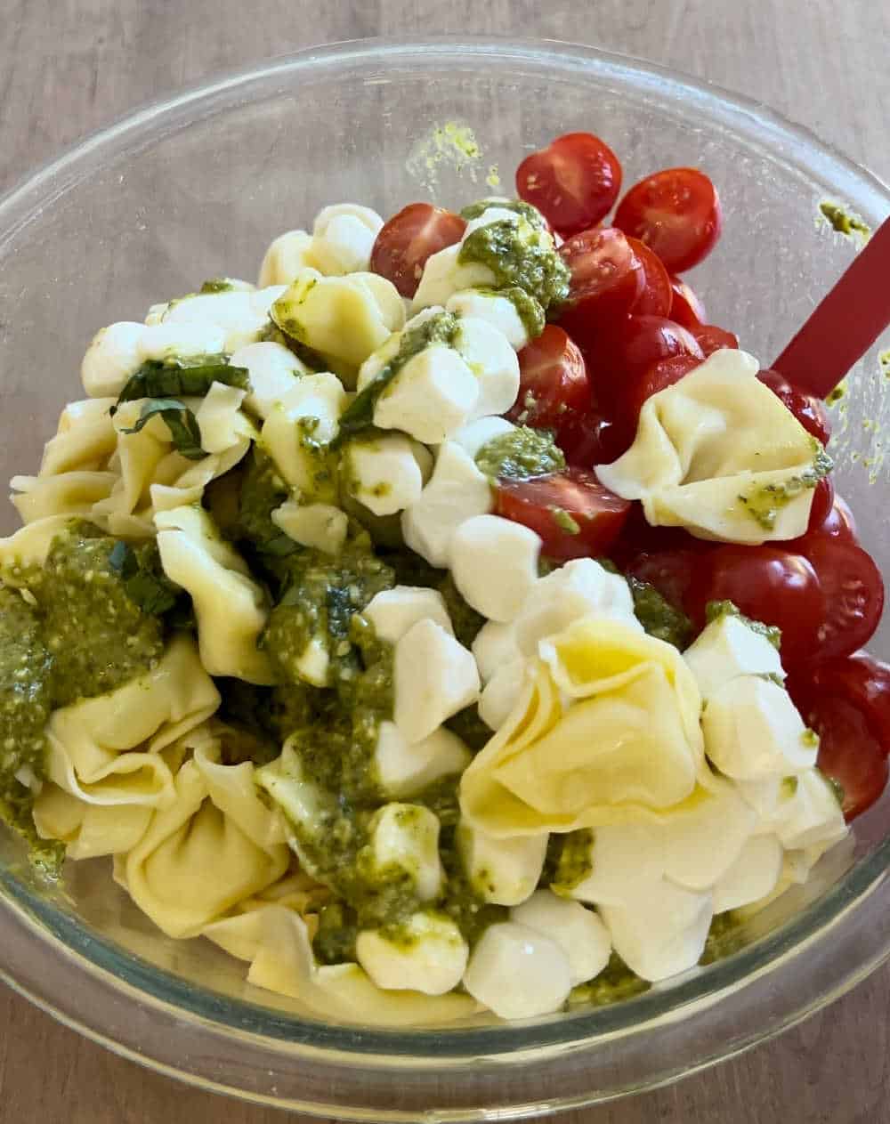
(1) In this picture, how far from the camera is the fresh mozzarella pearl at pixel <431, 679> (metres)?
Solution: The distance from the camera to the fresh mozzarella pearl at pixel <431, 679> is 0.277 m.
(2) Depth of the point at <94, 479> from the viewer (metres)?
Solution: Judging by eye, the point at <94, 479> is 0.334 m from the camera.
(3) How far back from the lens is the cheese tortellini at pixel <720, 457> (metres)?
Solution: The depth of the cheese tortellini at pixel <720, 457> is 0.311 m.
(4) Give me the range from the camera to the tortellini pasta at pixel <591, 736>. Measure in metres.
Solution: Measured from the camera, the tortellini pasta at pixel <591, 736> is 0.273 m away.
(5) how far away is the red cherry tomato at pixel <564, 512> from the camera in this shot
Measure in metres.
Solution: The red cherry tomato at pixel <564, 512> lies at roughly 0.288 m from the camera.
(6) What's the depth to the fresh basil leaf at pixel <182, 377> (metres)?
Solution: The camera sees the fresh basil leaf at pixel <182, 377> at a depth of 0.307 m.
(7) What is the depth value of the point at <26, 884> (metres)?
Solution: The point at <26, 884> lies at roughly 0.303 m from the camera.
